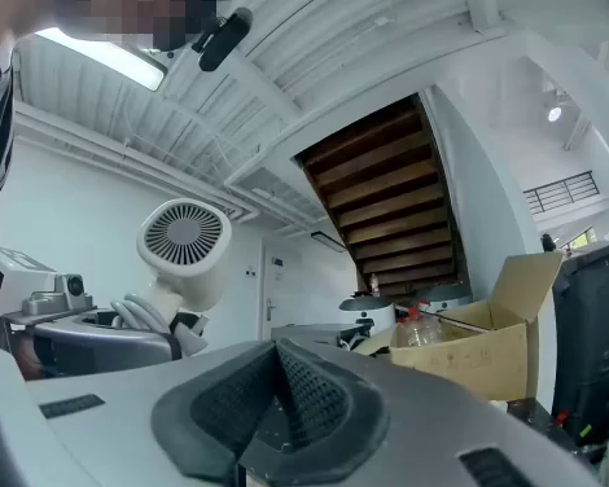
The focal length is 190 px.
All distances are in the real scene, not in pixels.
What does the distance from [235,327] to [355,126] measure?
8.892 feet

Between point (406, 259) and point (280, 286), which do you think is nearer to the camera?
point (406, 259)

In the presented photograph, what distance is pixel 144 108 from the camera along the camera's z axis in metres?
1.20

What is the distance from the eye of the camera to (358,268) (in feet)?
8.83

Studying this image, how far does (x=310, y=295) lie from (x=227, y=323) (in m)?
1.71

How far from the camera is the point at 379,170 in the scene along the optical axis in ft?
5.98

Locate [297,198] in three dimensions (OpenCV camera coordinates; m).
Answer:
(-0.100, -0.667, 2.871)

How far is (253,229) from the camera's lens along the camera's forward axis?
299.2 cm

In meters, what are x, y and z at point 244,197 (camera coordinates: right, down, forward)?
(-0.790, -0.613, 2.464)

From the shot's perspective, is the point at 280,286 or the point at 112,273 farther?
the point at 280,286

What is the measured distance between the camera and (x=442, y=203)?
1844 mm

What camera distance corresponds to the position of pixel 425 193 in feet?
5.91

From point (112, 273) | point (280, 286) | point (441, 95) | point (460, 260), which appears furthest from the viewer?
point (280, 286)

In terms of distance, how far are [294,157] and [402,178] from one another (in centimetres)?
107.6

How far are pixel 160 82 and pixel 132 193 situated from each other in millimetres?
1477

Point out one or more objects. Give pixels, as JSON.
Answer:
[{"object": "hair dryer", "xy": [184, 246]}]

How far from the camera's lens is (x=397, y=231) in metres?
2.12

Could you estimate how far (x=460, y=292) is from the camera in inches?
54.64
